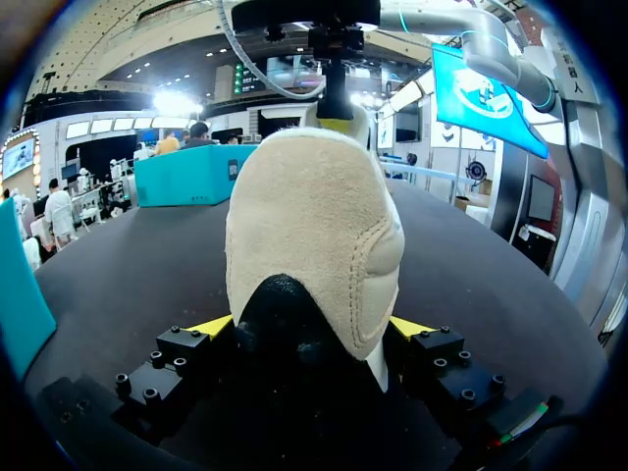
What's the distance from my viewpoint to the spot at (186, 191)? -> Approx. 42.6 cm
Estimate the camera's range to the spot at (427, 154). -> Approx. 421.7 cm
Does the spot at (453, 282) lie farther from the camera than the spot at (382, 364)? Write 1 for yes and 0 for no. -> 1
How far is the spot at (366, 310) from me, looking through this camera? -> Approx. 6.5 cm
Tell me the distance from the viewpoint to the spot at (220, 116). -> Approx. 549.2 cm
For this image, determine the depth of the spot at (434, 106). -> Approx. 350.6 cm
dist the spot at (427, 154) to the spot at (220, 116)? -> Approx. 632.7 cm
